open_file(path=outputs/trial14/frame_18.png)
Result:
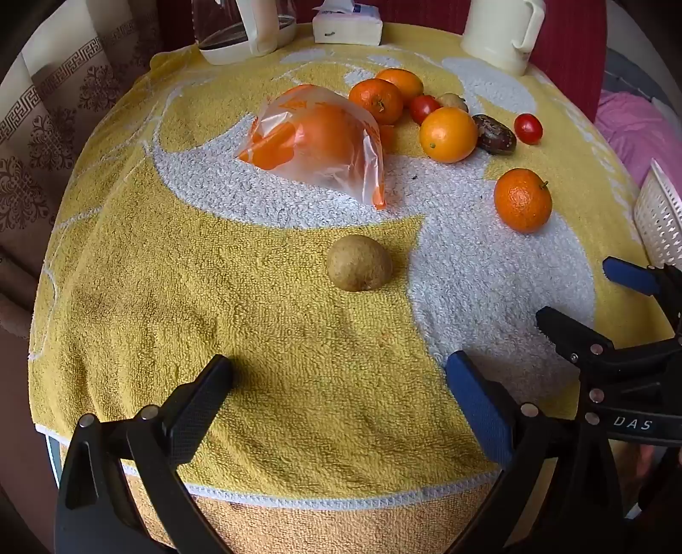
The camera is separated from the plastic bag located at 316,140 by 110 millimetres.
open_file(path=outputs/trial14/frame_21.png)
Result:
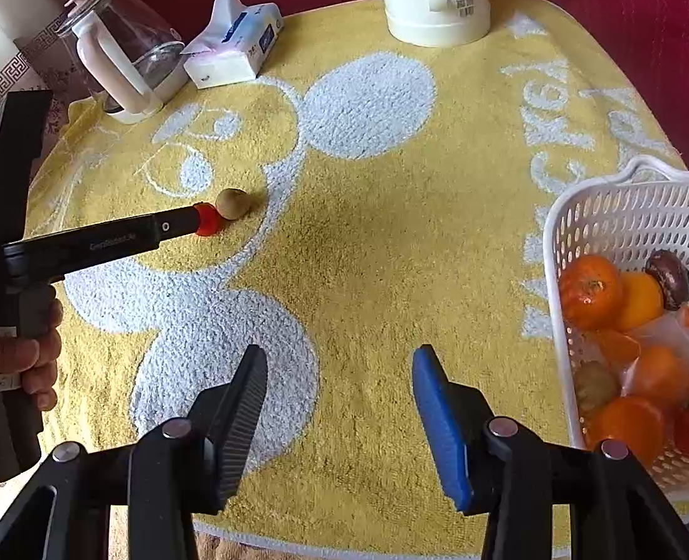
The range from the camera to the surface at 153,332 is 287 millimetres.
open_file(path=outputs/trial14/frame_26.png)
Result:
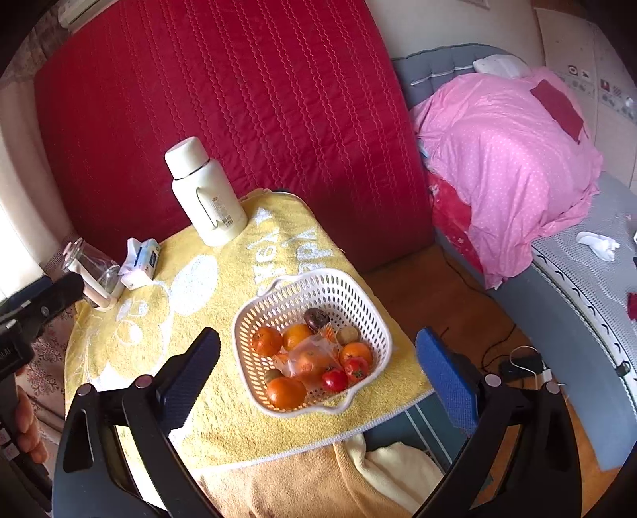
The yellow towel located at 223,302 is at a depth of 423 millimetres.
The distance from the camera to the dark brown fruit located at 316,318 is 315 millimetres.
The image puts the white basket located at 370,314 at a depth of 278 millimetres.
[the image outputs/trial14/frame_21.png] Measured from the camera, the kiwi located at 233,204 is 300 millimetres away.
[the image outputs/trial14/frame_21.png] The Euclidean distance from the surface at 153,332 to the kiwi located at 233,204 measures 126 millimetres.
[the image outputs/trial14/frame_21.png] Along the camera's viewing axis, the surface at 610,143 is 251 millimetres out.
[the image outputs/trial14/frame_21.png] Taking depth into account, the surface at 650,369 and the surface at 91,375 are 407 millimetres apart.
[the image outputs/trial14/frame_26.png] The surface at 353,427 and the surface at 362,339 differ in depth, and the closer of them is the surface at 353,427.
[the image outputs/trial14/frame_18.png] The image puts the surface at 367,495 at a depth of 87 millimetres.
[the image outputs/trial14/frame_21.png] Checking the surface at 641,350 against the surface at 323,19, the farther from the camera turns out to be the surface at 323,19.
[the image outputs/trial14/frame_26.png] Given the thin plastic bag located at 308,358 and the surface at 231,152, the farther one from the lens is the surface at 231,152.
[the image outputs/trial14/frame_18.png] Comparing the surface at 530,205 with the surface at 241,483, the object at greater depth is the surface at 530,205.
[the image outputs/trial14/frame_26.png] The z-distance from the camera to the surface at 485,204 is 793 millimetres.
